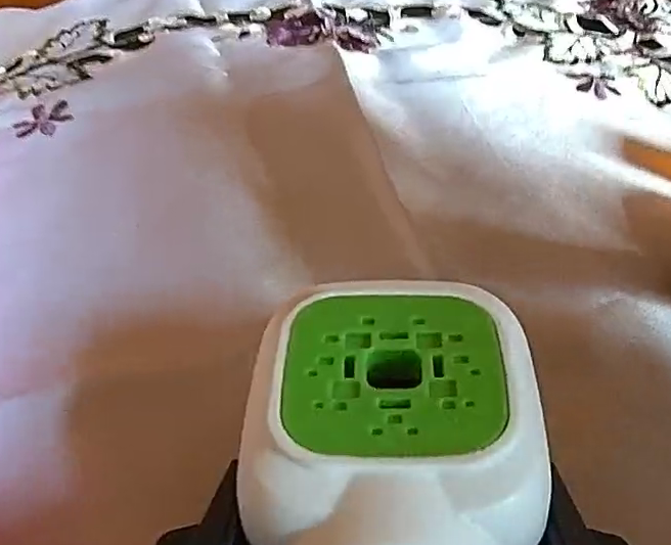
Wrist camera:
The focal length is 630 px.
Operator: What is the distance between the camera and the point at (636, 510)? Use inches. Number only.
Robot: 5.2
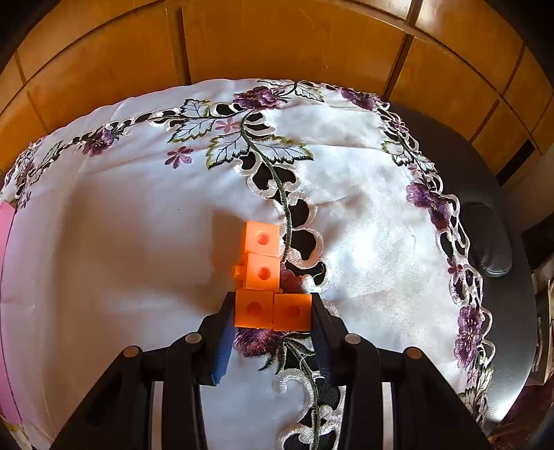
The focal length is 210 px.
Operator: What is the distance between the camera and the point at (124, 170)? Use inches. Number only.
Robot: 6.4
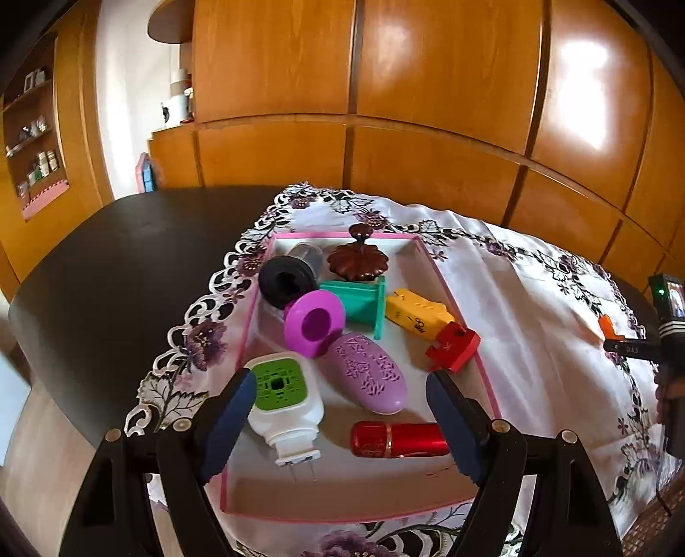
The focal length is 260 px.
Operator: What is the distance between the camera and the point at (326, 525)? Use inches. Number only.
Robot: 5.0
